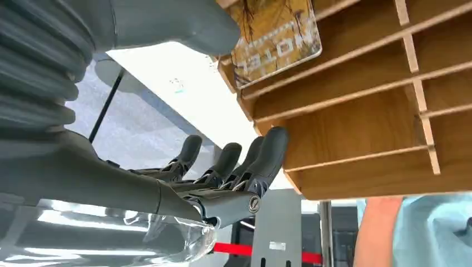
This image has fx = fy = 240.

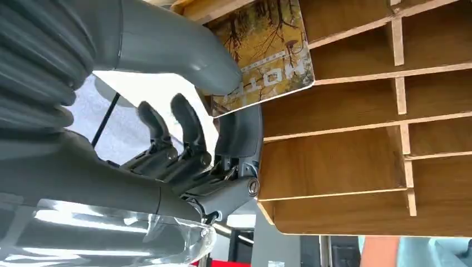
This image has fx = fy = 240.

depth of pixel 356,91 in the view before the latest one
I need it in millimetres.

About 145 mm from the camera.

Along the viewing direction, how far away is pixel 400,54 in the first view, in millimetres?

Pixel 400,54 in the first view sits about 137 mm away.

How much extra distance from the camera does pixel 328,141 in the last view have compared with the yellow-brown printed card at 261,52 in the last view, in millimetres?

Pixel 328,141 in the last view is farther by 53 mm.

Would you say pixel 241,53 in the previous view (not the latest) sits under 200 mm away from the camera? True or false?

True.

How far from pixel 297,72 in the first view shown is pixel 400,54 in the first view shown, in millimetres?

It's about 59 mm.

